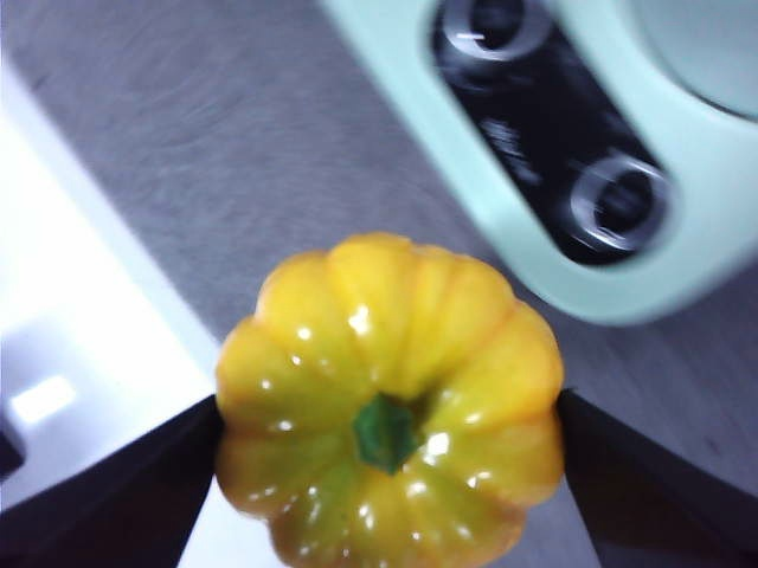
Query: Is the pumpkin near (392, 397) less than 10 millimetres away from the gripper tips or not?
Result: No
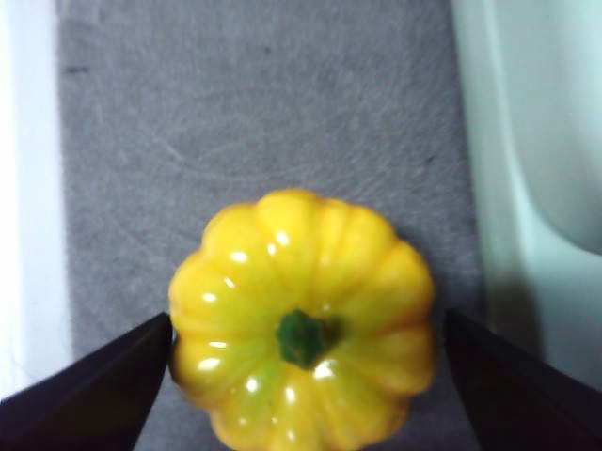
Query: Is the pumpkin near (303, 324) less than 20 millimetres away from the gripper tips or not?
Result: No
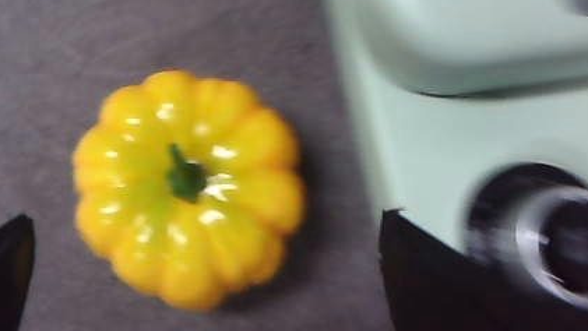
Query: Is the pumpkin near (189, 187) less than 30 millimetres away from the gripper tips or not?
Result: No
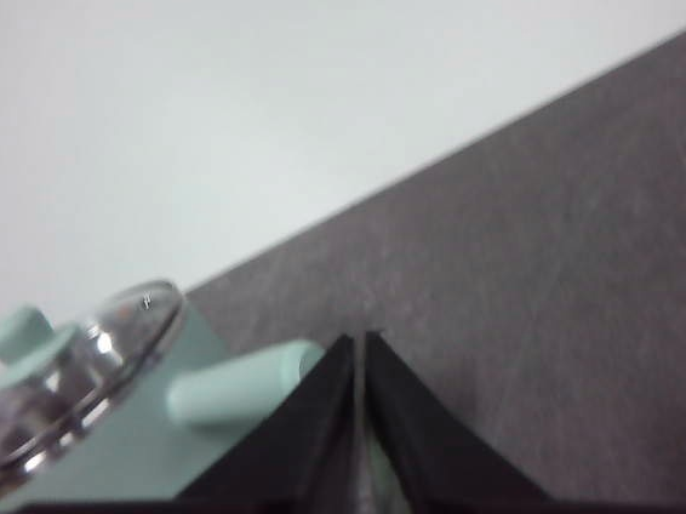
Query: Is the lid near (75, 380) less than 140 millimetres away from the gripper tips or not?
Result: No
